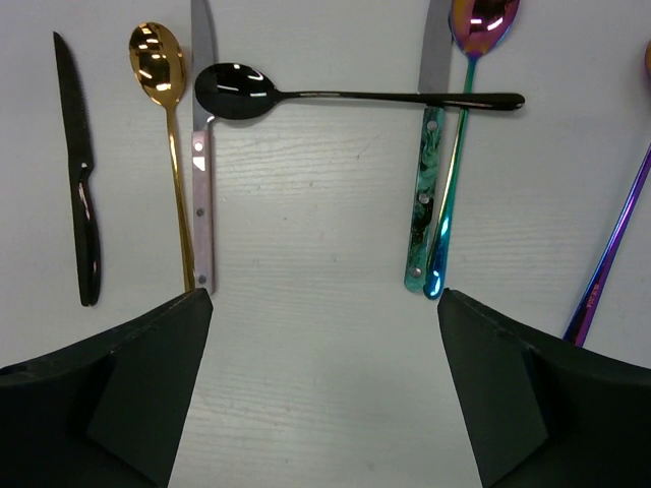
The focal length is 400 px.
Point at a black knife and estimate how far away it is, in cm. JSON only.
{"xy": [75, 121], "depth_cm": 30.0}
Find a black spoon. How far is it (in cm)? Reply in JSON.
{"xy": [231, 90], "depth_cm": 26.3}
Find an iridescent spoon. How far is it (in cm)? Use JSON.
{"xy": [480, 22], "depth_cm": 23.5}
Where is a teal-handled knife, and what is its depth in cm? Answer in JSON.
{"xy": [437, 41], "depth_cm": 25.4}
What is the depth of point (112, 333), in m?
0.099
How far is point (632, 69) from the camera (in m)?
0.232
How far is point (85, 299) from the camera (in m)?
0.287
